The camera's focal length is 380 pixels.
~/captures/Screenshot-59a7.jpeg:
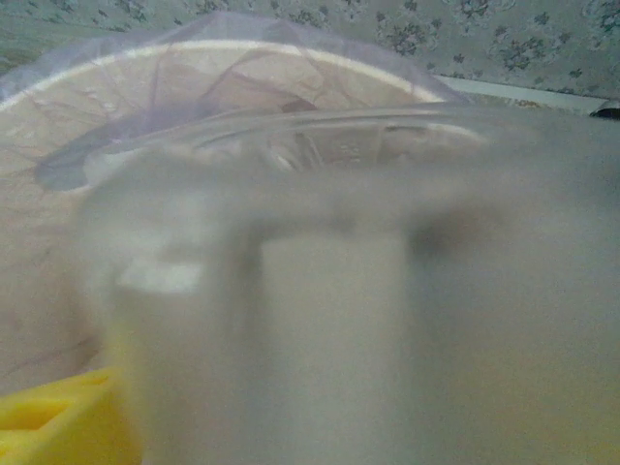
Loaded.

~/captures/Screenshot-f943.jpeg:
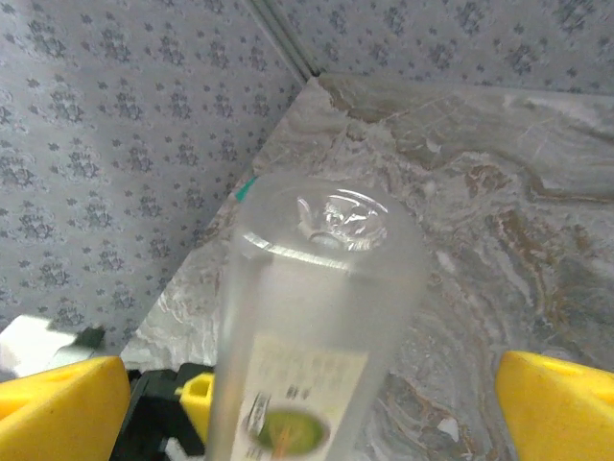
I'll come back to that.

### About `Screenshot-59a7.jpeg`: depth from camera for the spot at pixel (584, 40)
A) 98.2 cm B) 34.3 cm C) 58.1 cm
B)

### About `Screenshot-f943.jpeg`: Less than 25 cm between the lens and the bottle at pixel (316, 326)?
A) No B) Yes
B)

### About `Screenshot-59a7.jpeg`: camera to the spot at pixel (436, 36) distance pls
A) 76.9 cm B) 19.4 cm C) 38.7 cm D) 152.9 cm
C)

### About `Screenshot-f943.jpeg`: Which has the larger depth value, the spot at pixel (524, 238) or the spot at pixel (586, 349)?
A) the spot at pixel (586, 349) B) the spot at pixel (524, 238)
B)

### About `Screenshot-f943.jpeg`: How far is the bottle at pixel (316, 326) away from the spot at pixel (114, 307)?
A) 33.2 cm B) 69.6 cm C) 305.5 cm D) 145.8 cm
B)

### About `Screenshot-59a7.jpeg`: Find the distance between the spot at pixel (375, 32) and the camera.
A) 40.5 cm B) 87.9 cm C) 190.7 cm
A)

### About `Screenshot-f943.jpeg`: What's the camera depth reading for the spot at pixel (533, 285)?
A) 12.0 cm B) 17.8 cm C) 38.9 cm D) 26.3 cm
C)

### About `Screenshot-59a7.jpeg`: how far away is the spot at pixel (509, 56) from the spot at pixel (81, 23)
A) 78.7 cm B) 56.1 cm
B)

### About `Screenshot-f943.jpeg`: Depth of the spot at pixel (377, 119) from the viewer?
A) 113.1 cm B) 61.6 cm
B)

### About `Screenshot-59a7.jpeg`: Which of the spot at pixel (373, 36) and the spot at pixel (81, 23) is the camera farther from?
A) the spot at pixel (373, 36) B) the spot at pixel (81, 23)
B)

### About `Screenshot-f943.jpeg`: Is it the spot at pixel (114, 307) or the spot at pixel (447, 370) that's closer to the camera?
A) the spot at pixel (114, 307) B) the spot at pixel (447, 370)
B)

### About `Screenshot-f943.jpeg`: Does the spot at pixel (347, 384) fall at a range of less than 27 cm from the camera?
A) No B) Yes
B)

